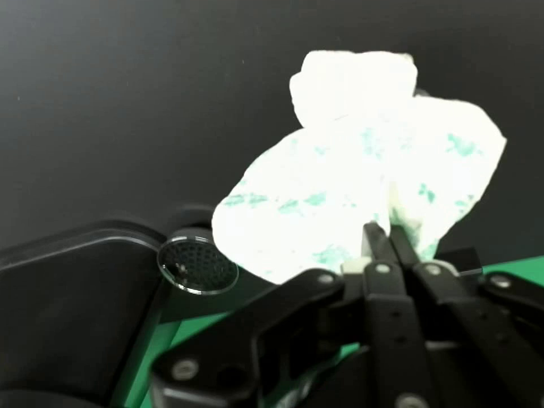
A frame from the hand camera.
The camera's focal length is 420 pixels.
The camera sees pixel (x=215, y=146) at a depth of 40.5 centimeters.
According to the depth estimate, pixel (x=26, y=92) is 39.4 centimeters from the camera.
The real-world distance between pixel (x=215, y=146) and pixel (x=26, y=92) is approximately 17.0 centimeters.
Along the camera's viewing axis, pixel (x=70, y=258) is 48.9 centimeters out.
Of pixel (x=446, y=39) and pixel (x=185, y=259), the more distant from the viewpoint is pixel (x=185, y=259).
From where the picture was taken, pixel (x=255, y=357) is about 9.2 centimeters away.
